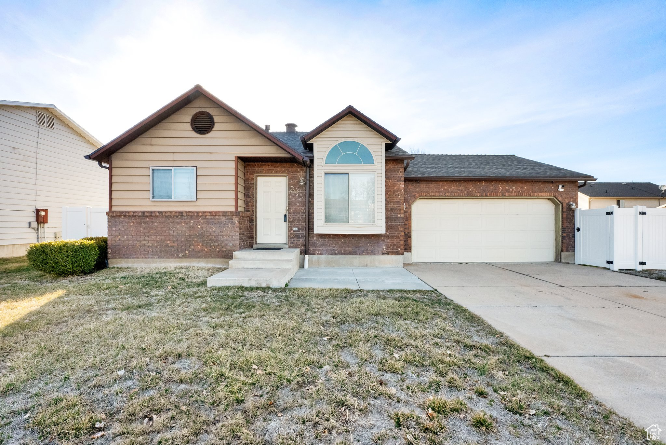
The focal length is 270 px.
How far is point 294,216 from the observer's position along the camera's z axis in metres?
8.75

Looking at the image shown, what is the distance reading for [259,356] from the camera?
9.21 ft

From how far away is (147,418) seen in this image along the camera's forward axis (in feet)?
6.48

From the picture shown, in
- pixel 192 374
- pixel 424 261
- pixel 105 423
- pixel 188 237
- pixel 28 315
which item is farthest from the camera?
pixel 424 261

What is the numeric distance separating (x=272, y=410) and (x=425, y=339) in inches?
80.1

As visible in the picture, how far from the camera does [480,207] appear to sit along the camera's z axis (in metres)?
9.79

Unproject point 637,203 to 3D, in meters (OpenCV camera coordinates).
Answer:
(34.64, -2.18, 30.19)

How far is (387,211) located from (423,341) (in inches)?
230

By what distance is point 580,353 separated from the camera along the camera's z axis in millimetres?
2975

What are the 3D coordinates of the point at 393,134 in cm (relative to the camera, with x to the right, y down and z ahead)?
(182, -265, 799)

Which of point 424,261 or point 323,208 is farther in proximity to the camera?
point 424,261

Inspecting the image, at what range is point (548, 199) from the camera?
9.84m

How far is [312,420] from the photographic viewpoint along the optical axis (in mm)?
1958

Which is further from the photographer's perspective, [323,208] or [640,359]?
[323,208]

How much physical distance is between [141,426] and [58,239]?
14950mm

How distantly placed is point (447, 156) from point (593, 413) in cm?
1134

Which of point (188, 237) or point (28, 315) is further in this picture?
point (188, 237)

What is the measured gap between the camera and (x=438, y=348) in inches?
121

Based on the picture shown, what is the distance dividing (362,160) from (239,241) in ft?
14.8

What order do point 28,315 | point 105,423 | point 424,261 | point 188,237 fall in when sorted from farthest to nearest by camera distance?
point 424,261 > point 188,237 > point 28,315 > point 105,423

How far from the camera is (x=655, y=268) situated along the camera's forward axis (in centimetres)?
796

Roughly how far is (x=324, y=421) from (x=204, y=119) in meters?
8.51

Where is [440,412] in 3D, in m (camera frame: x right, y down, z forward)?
(0.82, 1.45, 2.03)
